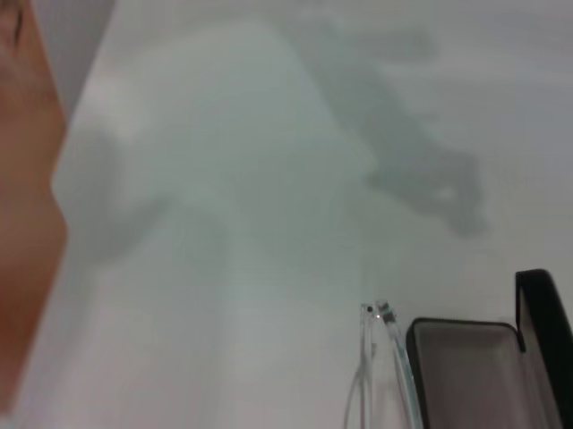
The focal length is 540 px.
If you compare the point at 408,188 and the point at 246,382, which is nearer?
the point at 246,382

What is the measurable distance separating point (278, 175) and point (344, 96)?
114 millimetres

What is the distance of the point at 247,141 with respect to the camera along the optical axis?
44.3cm

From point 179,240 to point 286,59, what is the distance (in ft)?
0.735

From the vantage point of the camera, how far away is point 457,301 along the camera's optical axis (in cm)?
36.2

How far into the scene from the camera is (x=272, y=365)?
335 mm

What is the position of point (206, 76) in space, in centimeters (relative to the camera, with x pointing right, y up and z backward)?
(-7.7, 12.5, -48.7)

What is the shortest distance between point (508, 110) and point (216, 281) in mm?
310

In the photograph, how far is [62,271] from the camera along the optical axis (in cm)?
36.4

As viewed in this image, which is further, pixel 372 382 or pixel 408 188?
pixel 408 188

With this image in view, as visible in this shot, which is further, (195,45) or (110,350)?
(195,45)

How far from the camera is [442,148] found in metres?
0.449

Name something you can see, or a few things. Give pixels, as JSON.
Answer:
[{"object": "case", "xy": [466, 375]}]

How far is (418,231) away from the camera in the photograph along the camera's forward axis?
0.395m

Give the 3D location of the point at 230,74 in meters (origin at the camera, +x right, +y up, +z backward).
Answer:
(-0.056, 0.128, -0.492)

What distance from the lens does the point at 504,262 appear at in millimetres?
383

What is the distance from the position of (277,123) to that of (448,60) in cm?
20.4

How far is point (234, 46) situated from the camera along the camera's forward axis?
1.701 ft
